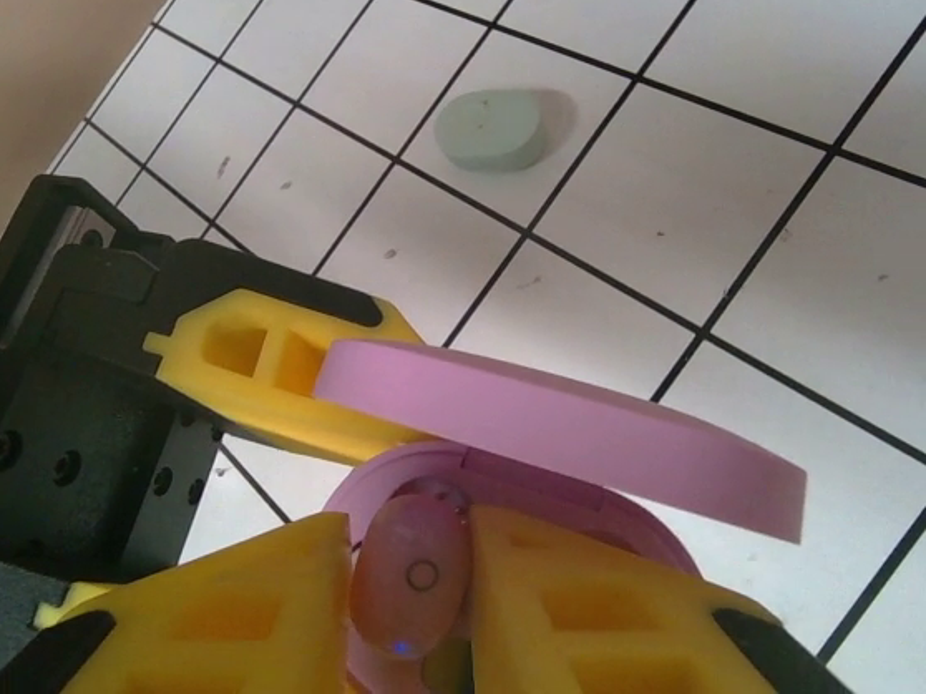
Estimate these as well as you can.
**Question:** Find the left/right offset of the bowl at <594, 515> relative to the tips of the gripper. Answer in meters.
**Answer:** Right: 0.027 m

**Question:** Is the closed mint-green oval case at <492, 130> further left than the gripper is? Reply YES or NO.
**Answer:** NO

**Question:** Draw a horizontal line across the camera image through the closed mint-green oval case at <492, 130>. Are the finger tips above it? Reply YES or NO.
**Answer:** NO

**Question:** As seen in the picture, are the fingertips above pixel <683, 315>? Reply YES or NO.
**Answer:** NO

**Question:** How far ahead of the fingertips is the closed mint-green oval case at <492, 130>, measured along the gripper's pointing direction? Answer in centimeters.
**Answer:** Approximately 27.8 cm

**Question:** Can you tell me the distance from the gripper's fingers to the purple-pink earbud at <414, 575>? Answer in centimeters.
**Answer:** Approximately 1.2 cm

